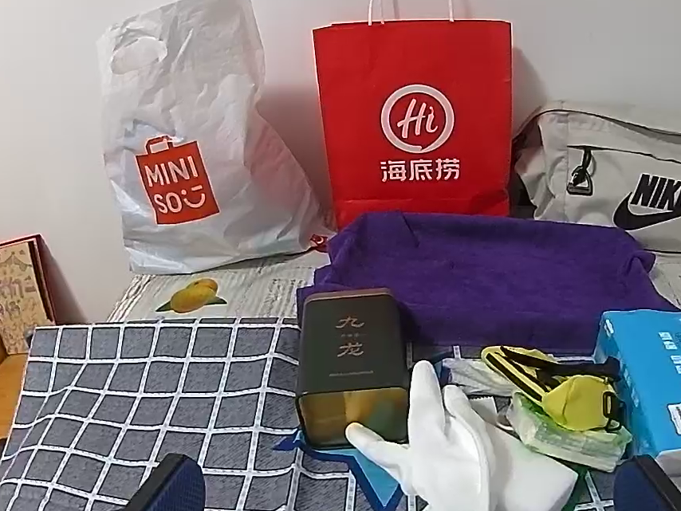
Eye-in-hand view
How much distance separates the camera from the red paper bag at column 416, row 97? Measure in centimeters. Roughly 52.7 centimeters from the viewpoint.
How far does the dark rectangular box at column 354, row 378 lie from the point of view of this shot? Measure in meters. The dark rectangular box at column 354, row 378 sits about 0.335 meters away.
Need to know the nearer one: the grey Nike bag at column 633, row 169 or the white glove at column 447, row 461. The white glove is in front.
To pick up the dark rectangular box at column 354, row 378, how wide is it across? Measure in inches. My estimate is 3.0 inches.
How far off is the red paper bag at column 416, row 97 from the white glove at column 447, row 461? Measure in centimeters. Roughly 42.0 centimeters in a straight line.
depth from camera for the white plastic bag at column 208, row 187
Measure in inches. 19.2 inches or so.
